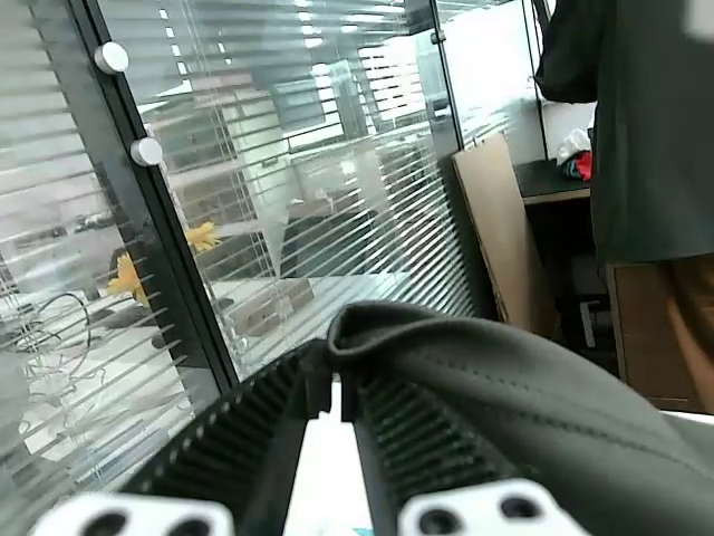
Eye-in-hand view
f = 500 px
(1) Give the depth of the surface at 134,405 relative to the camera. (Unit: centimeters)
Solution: 75.2 centimeters.
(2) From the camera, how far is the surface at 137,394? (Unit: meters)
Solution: 0.756 meters.
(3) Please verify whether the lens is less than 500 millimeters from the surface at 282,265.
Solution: No.
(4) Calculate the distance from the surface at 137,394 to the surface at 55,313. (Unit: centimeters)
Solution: 17.0 centimeters.
